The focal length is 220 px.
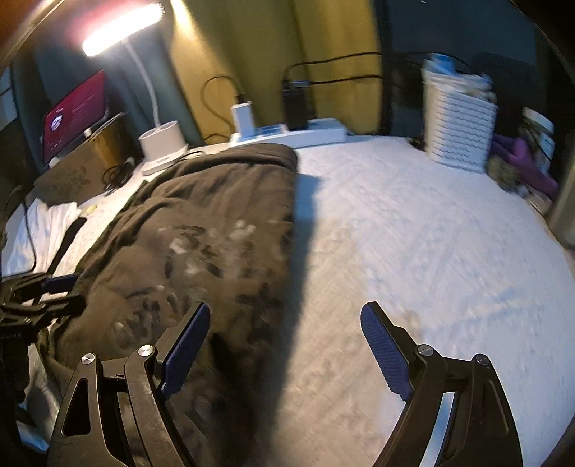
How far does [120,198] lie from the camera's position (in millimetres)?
328

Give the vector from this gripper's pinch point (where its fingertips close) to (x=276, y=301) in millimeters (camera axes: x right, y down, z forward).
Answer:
(-8, 3, 19)

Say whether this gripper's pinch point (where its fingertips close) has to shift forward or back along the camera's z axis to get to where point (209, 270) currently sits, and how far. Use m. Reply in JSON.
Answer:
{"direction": "forward", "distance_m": 0.032}

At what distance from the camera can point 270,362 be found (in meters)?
0.13

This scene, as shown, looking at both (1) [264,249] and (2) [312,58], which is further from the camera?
(2) [312,58]

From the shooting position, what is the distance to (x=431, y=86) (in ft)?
0.65

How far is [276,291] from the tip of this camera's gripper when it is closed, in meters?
0.02

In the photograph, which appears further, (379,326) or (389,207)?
(389,207)

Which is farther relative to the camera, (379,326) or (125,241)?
(125,241)

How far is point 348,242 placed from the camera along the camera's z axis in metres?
0.19

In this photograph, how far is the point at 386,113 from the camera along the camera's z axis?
30.9 centimetres

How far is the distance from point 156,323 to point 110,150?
448 mm

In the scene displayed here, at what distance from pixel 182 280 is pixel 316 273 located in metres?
0.11

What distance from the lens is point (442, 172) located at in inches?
9.79

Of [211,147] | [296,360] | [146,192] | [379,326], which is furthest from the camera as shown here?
[211,147]

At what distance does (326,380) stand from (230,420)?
0.07 metres

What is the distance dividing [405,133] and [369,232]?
271 millimetres

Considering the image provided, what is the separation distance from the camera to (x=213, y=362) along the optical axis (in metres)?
0.12

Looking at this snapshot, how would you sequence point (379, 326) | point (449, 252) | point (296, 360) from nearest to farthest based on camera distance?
point (379, 326) < point (296, 360) < point (449, 252)

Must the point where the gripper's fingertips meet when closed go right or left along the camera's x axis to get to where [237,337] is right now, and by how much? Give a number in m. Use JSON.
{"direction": "left", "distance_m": 0.032}

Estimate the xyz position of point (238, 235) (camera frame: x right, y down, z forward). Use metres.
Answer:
(-0.041, -0.007, 0.183)

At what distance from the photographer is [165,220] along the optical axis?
0.664 ft

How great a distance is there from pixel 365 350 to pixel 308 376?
4.1 centimetres

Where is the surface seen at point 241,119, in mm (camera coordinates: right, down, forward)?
(-74, -203, 313)

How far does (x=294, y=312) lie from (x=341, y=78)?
350mm

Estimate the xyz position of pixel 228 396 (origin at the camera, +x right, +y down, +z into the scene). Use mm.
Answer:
(-35, 92, 107)

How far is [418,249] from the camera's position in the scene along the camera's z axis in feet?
0.57
